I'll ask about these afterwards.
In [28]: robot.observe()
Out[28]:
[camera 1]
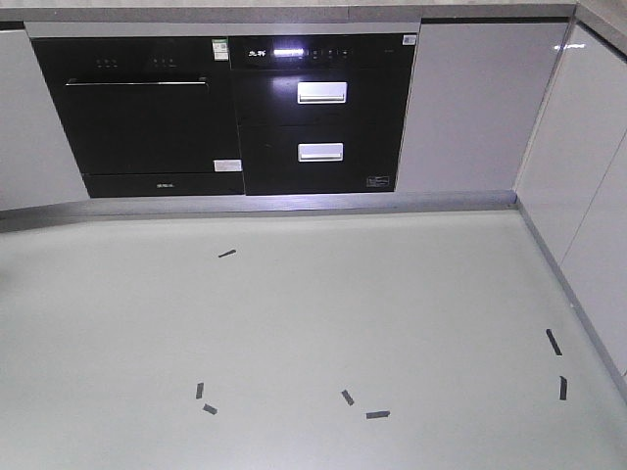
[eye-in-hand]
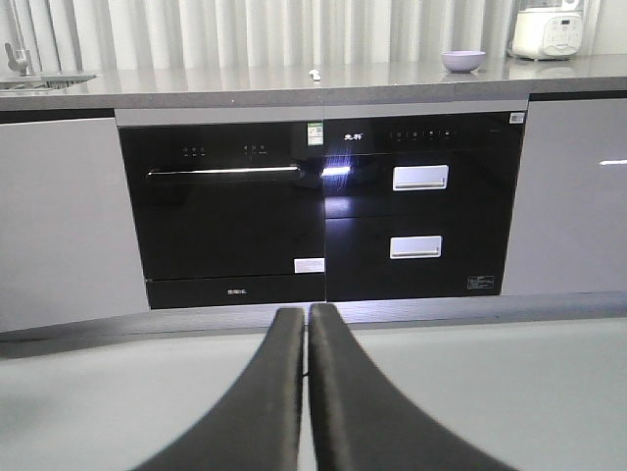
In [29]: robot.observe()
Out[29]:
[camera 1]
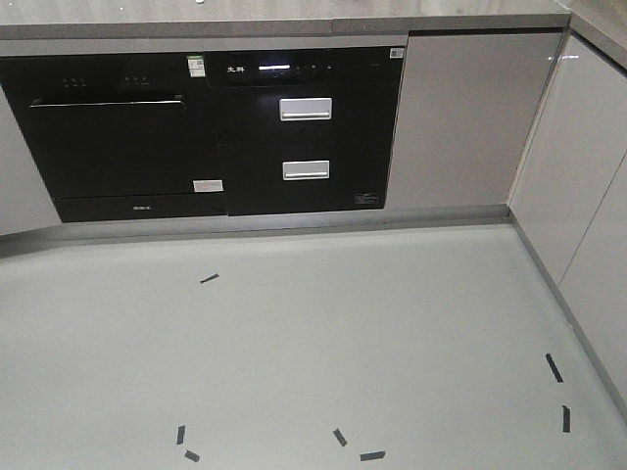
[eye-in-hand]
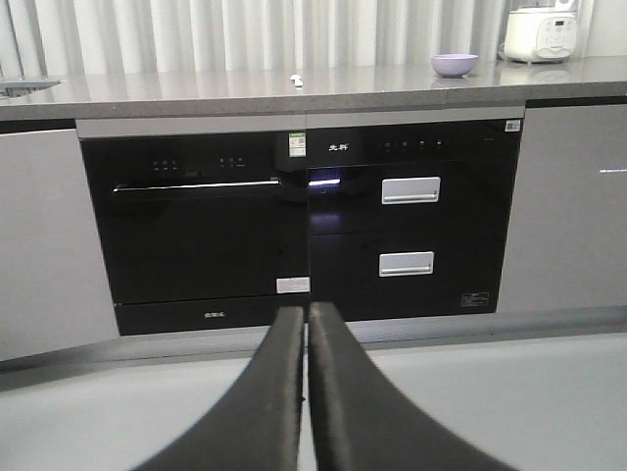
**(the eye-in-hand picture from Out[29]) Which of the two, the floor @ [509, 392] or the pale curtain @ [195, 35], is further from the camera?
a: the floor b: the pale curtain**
b

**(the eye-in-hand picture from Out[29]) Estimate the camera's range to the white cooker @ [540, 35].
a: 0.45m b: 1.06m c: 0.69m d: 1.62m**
d

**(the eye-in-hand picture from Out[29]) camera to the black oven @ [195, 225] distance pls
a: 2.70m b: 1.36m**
b

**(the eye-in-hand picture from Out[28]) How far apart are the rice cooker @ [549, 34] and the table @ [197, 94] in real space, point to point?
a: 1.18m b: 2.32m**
a

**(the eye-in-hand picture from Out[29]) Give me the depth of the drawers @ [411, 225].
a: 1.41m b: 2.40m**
a

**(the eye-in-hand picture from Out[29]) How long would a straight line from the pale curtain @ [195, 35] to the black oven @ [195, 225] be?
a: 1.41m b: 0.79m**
b

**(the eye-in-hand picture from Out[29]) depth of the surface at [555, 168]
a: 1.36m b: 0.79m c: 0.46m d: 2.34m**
a

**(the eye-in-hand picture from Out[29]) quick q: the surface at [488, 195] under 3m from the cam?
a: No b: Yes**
b

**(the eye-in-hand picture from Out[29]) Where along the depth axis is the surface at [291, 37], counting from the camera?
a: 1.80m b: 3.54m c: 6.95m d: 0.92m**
a

